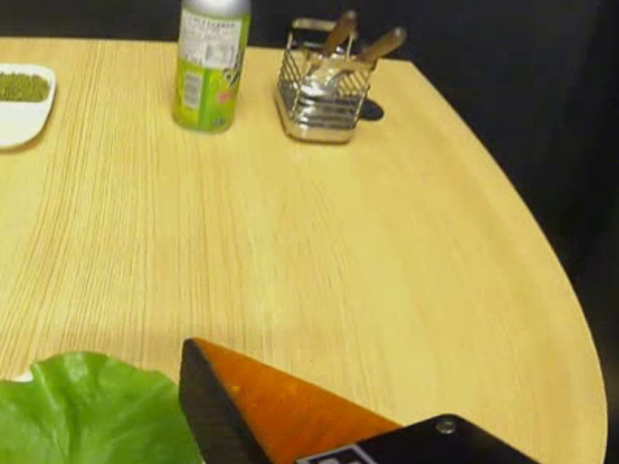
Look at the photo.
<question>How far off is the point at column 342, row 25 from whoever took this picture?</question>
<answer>Looks like 40.1 centimeters.</answer>
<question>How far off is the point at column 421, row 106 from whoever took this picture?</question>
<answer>Looks like 59.9 centimeters.</answer>
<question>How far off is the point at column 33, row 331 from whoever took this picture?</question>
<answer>Looks like 26.9 centimeters.</answer>
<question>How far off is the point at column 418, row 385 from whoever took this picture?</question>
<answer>Looks like 32.4 centimeters.</answer>
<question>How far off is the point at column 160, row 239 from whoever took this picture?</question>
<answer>Looks like 35.4 centimeters.</answer>
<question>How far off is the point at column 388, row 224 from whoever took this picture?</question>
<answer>Looks like 43.3 centimeters.</answer>
